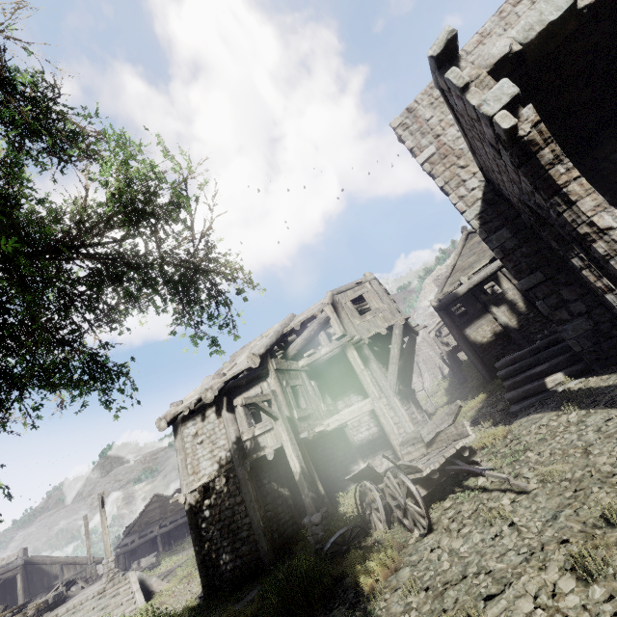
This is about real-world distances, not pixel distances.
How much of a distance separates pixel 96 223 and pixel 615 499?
615cm

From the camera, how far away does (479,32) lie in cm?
1052

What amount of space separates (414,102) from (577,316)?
9425 millimetres

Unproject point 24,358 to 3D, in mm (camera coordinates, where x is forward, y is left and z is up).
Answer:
(3033, 2791, -488)

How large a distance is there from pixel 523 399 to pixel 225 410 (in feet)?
33.0

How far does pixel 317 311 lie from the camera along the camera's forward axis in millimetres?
13266

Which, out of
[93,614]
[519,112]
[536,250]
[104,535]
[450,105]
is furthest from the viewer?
[104,535]

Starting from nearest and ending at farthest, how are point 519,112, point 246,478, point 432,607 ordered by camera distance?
point 432,607, point 519,112, point 246,478

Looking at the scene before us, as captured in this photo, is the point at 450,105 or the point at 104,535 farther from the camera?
the point at 104,535

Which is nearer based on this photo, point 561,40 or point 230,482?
point 561,40

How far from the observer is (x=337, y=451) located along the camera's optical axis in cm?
1428

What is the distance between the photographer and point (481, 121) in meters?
5.33

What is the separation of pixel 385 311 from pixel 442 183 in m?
6.12

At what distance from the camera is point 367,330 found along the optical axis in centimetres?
1505

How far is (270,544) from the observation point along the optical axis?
9.74 metres

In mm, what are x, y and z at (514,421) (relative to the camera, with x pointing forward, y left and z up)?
(8695, -5801, -3193)

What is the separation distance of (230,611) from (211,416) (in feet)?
19.6

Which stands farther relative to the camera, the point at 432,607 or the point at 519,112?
the point at 519,112

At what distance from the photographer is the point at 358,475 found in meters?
7.58

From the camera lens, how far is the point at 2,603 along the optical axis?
26.2 meters

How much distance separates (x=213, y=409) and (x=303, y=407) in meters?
3.51

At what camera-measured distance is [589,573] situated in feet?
9.63

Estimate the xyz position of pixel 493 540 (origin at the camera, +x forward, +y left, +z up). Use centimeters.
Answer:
(429, -256, -322)
